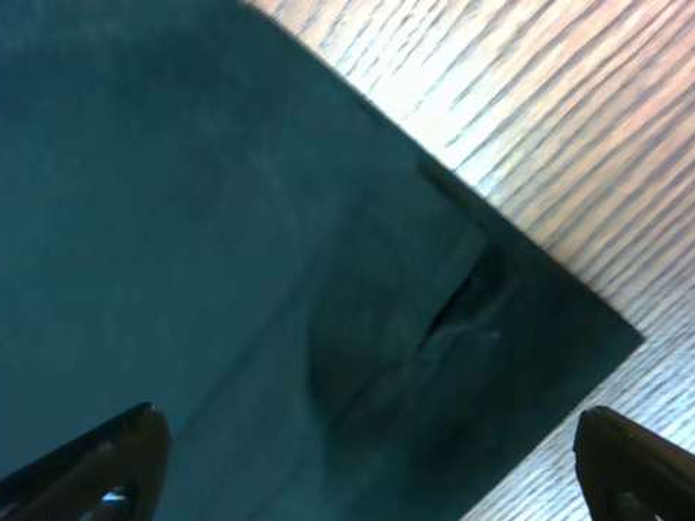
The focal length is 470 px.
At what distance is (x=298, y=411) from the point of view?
0.19 meters

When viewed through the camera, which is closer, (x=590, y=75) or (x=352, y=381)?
(x=590, y=75)

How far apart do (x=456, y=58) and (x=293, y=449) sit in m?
0.16

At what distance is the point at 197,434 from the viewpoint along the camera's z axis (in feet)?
0.67

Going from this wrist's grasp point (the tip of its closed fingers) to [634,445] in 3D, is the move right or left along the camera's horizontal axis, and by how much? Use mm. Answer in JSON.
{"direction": "right", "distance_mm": 41}

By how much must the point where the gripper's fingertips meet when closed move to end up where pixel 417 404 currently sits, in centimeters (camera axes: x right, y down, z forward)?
(2.2, 1.9, 8.0)

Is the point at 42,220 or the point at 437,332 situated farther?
the point at 42,220

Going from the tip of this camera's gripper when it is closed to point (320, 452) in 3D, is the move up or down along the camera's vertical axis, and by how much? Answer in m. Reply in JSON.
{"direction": "down", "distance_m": 0.042}

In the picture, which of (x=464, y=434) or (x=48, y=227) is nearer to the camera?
(x=464, y=434)

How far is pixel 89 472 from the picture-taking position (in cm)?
7.2

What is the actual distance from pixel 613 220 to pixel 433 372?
0.265ft

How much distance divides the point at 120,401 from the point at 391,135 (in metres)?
0.17

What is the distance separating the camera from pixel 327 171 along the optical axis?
175mm

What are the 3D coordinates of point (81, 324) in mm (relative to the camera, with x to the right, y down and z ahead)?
(-119, 29, 215)

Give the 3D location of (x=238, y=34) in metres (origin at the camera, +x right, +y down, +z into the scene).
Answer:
(-0.041, -0.086, 0.180)

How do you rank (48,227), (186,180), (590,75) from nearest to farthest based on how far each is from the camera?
(590,75) < (186,180) < (48,227)

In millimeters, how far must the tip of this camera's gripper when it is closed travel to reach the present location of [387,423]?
89

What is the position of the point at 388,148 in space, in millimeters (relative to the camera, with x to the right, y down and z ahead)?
(15, -40, 168)

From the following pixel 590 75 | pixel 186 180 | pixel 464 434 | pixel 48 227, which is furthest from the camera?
pixel 48 227

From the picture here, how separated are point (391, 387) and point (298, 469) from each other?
0.178 ft

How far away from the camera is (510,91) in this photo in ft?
0.51

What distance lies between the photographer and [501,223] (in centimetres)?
15.9

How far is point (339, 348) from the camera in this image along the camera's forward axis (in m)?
0.18

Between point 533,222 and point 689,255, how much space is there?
49 millimetres

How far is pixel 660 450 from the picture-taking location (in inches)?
2.71

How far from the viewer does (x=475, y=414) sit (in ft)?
0.55
